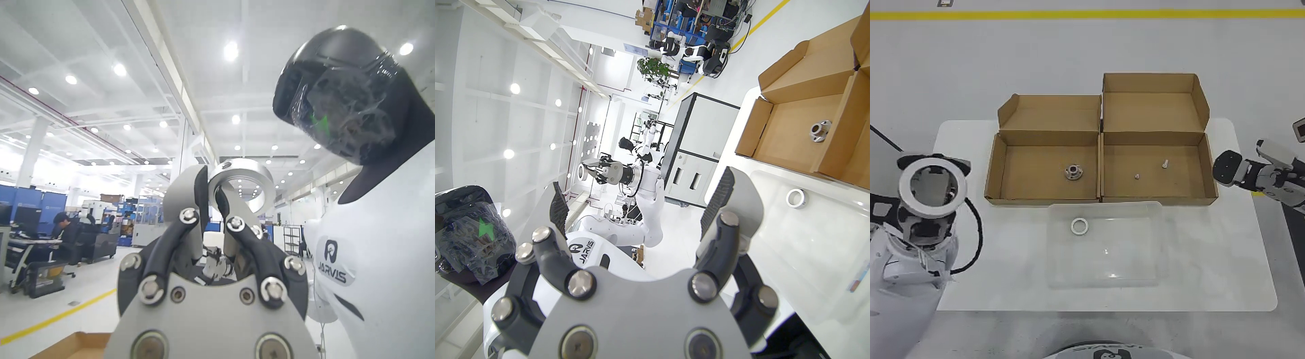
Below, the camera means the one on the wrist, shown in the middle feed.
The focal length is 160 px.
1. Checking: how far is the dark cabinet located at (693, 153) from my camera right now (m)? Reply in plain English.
The dark cabinet located at (693, 153) sits 1.12 m from the camera.
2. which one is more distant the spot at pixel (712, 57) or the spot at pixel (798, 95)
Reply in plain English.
Depth comparison of the spot at pixel (712, 57) and the spot at pixel (798, 95): the farther is the spot at pixel (712, 57).
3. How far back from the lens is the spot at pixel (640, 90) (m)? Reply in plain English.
The spot at pixel (640, 90) appears at a camera distance of 5.91 m.
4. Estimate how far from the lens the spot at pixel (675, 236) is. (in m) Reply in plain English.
The range from the camera to the spot at pixel (675, 236) is 3.40 m.
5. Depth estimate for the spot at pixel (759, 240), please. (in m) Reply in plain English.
Judging by eye, the spot at pixel (759, 240) is 0.47 m from the camera.
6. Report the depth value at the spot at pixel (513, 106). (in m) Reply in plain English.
The range from the camera to the spot at pixel (513, 106) is 3.35 m.
